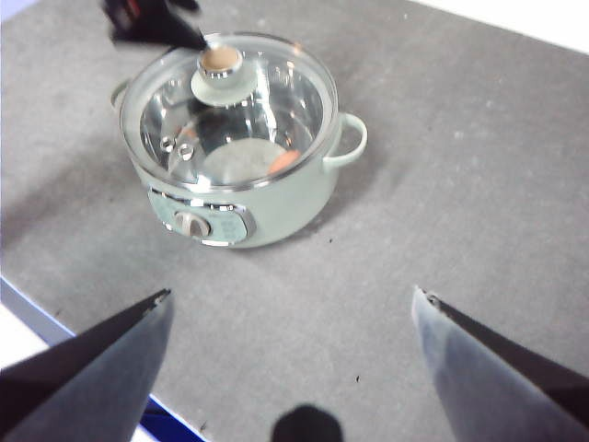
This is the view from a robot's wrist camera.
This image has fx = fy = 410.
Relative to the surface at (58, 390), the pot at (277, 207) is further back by thirty-seven centimetres.
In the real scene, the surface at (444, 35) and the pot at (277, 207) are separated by forty-nine centimetres, point to point.
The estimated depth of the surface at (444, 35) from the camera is seventy-two centimetres.
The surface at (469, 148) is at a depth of fifty-nine centimetres.
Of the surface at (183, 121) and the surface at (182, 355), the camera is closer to the surface at (182, 355).
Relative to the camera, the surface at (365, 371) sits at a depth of forty-four centimetres.
